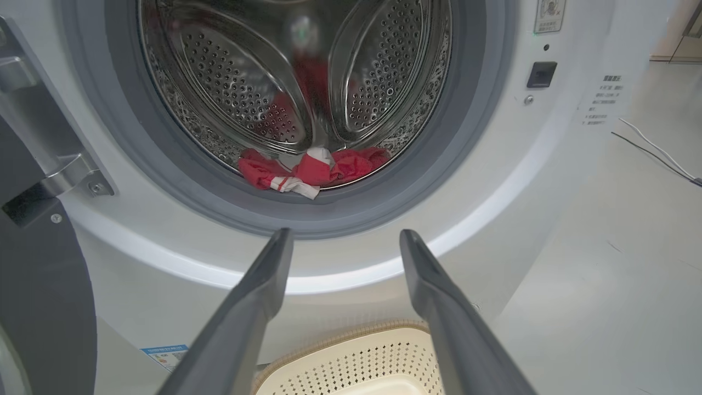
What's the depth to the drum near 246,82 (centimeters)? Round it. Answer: 52
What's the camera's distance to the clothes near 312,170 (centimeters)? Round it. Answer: 32
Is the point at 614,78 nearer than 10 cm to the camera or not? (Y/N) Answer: N
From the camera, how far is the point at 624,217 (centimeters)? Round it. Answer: 75
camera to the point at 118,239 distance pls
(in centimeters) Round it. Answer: 24
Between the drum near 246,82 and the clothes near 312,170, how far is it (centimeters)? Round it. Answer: 33
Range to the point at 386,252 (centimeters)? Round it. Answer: 33
